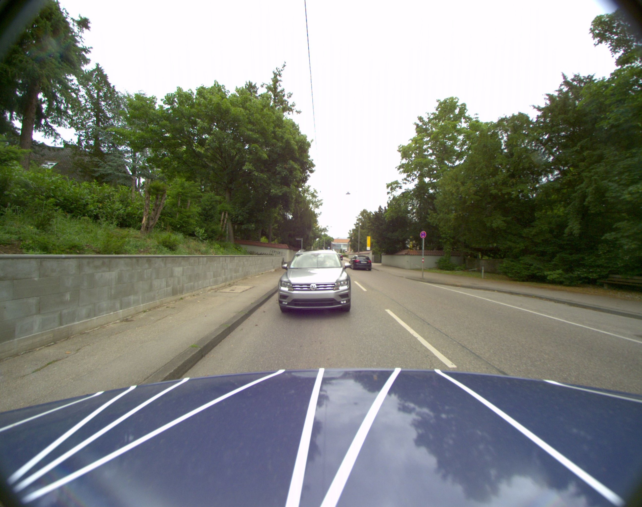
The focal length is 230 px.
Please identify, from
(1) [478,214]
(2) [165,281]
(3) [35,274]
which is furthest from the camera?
(1) [478,214]

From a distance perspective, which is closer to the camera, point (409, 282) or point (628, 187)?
point (628, 187)

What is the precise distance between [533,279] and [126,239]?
19411mm

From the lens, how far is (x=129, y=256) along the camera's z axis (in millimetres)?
6682

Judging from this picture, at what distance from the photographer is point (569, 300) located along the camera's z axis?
8.39 meters

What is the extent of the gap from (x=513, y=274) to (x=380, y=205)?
53.5ft

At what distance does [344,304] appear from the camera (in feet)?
17.1

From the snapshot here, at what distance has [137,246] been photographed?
742cm

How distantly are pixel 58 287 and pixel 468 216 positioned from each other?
17.5m

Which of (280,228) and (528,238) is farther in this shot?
(280,228)

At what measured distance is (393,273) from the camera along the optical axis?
64.0 feet

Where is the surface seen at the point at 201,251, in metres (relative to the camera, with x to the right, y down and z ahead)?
(-5.50, -0.20, 10.29)

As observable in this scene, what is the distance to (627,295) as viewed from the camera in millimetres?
9368

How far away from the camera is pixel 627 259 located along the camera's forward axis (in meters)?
9.47

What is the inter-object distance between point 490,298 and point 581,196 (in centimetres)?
561

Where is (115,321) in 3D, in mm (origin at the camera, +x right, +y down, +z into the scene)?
(-3899, 1237, 4258)

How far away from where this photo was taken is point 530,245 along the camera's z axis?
1310 cm

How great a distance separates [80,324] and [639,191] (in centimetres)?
1436

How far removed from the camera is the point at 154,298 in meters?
5.26

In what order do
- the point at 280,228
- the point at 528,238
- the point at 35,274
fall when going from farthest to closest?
the point at 280,228 > the point at 528,238 > the point at 35,274

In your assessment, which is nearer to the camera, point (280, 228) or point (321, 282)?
point (321, 282)

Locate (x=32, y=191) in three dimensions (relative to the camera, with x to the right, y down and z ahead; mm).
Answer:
(-7476, -1651, 5823)

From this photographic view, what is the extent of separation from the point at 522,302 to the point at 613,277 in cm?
617
